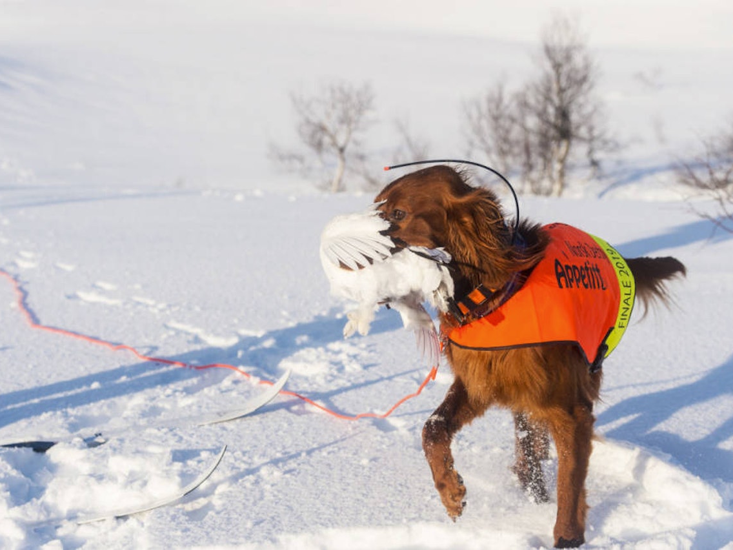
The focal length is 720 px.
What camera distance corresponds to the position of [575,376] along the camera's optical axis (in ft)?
8.12

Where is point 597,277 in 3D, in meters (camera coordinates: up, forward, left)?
(-0.01, 2.68, -0.85)

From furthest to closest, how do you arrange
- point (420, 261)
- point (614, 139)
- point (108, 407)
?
point (614, 139) → point (108, 407) → point (420, 261)

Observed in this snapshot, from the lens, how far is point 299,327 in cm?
495

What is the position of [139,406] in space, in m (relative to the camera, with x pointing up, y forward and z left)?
(-0.68, 3.70, 1.17)

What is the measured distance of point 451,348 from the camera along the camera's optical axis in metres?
2.53

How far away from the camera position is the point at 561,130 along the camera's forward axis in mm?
25745

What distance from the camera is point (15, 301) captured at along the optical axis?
5571 mm

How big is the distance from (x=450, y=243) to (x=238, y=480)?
1.40 m

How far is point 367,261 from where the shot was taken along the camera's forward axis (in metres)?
2.09

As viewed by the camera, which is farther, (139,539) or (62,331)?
(62,331)

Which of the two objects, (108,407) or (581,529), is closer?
(581,529)

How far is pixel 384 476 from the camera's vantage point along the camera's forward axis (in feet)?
9.59

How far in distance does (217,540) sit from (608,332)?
1630 mm

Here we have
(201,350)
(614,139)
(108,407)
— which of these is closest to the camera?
(108,407)

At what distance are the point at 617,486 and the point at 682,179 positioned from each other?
415 centimetres

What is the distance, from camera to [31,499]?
2766mm

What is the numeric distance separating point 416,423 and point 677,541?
4.43ft

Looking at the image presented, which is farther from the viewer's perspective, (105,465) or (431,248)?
(105,465)

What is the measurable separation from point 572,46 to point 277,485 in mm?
25961

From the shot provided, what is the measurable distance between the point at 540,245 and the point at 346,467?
1.25m

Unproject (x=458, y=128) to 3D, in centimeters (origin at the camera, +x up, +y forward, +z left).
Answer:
(712, 3533, -448)

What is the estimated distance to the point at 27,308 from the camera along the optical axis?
5.39 metres
